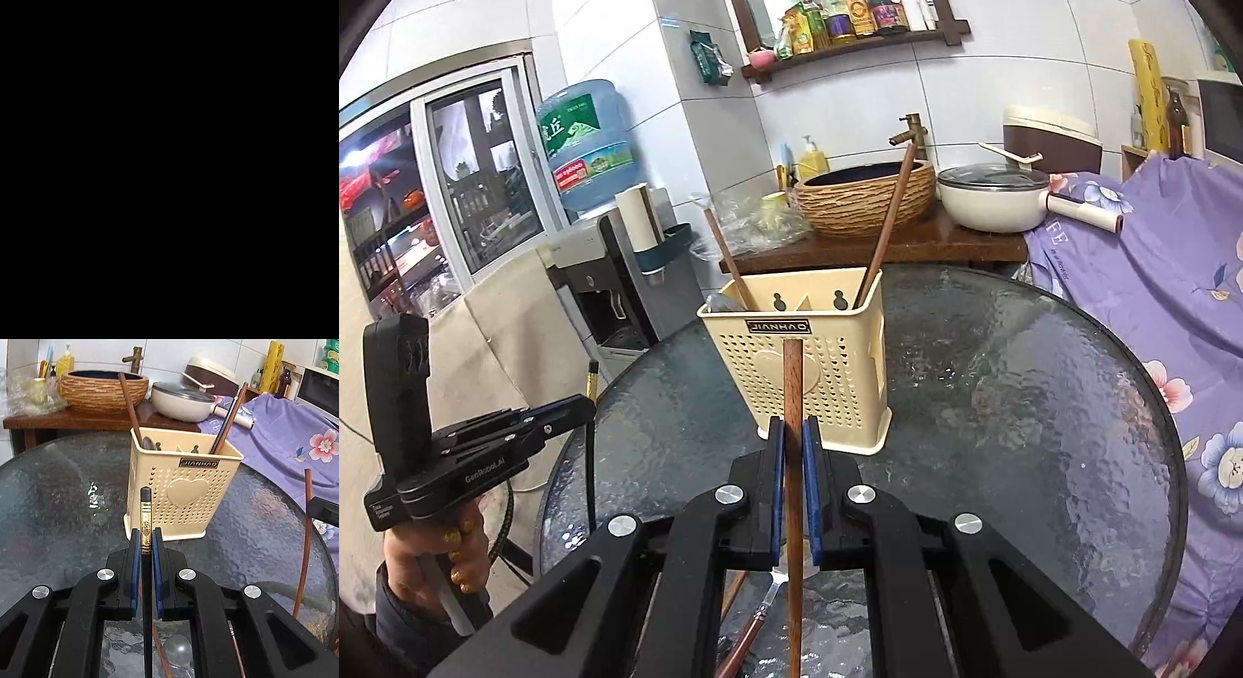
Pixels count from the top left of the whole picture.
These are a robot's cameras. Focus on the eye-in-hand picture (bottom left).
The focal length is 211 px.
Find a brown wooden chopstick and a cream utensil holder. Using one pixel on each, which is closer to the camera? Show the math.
Brown wooden chopstick: pixel (307, 540), depth ≈ 14.6 cm
Cream utensil holder: pixel (181, 485), depth ≈ 26.0 cm
Depths: 14.6 < 26.0
Closer: brown wooden chopstick
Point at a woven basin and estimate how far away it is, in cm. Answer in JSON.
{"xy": [104, 390], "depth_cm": 70.3}
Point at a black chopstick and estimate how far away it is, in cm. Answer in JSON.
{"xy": [145, 509], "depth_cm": 12.1}
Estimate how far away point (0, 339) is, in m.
0.512
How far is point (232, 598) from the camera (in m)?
0.068
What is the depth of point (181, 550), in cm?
31.2
